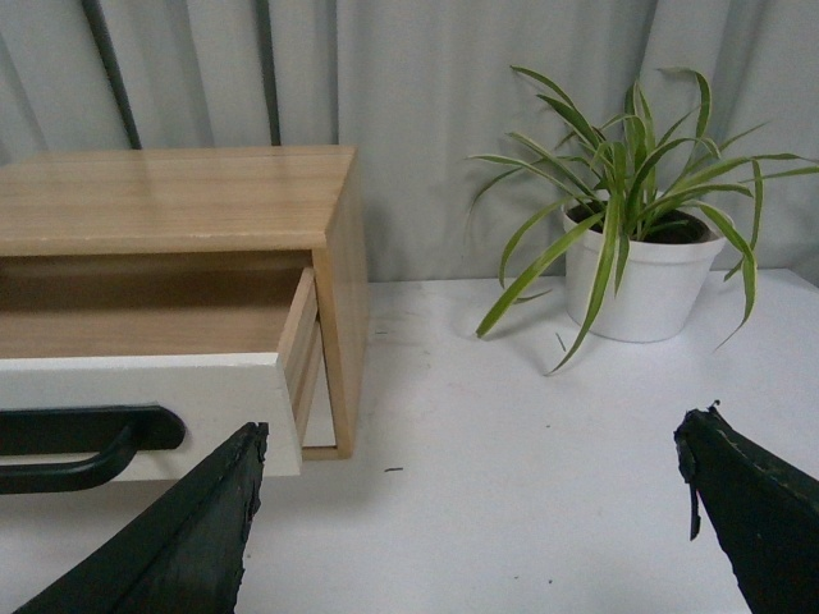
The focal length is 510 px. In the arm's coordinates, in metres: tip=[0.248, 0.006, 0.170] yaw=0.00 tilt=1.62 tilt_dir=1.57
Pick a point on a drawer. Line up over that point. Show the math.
Drawer: pixel (142, 409)
Where the gripper would land: below the picture
Offset right in the picture ≈ -0.138 m
Offset up in the picture ≈ 0.112 m
Picture right, in the arm's axes = (cos(yaw), sin(yaw)) = (cos(0.00), sin(0.00)) = (1.000, 0.000)
Picture up, in the arm's axes = (-sin(yaw), cos(yaw)) = (0.000, 1.000)
Move = offset right × picture right + offset up × picture up = -0.138 × (1.000, 0.000) + 0.112 × (0.000, 1.000) = (-0.138, 0.112) m
Target = tip + move = (0.248, 0.006) + (-0.138, 0.112) = (0.110, 0.118) m
Distance to move = √((-0.138)² + 0.112²) = 0.178 m
Lined up before the move (within 0.02 m)? 0.178 ≥ 0.02, so no
